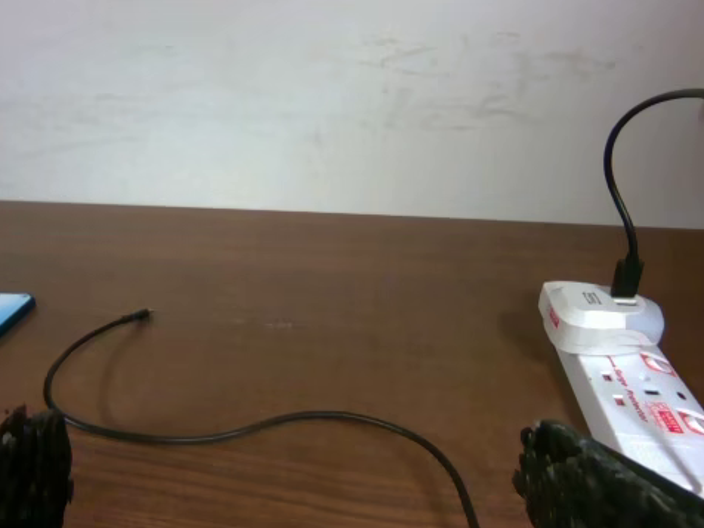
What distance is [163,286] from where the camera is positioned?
464 mm

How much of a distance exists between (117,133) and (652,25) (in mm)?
621

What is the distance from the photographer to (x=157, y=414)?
318 mm

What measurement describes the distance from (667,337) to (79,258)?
57.5 cm

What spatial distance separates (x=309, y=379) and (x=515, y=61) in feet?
1.350

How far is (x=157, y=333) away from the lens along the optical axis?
0.396 m

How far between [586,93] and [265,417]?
485 millimetres

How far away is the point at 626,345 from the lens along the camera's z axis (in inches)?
13.64

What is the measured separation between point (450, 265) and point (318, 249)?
5.66 inches

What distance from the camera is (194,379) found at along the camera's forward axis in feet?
1.151

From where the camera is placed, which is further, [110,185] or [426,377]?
[110,185]

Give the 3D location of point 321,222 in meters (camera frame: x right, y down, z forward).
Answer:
(-0.040, -0.052, 0.609)

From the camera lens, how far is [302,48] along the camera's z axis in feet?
1.773

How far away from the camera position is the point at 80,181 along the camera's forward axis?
63.5cm

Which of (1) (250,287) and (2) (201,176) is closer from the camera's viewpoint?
(1) (250,287)

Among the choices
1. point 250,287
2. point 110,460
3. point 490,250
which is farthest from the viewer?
point 490,250

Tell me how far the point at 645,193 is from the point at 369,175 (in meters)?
0.325

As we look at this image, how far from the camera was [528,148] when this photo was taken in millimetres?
583

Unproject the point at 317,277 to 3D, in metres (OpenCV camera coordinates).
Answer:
(-0.037, 0.014, 0.489)

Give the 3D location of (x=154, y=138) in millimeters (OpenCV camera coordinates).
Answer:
(-257, -164, 600)

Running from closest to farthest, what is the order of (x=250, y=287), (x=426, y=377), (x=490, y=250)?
(x=426, y=377) → (x=250, y=287) → (x=490, y=250)

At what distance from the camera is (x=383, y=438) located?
1.023 ft

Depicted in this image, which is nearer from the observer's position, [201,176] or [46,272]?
[46,272]
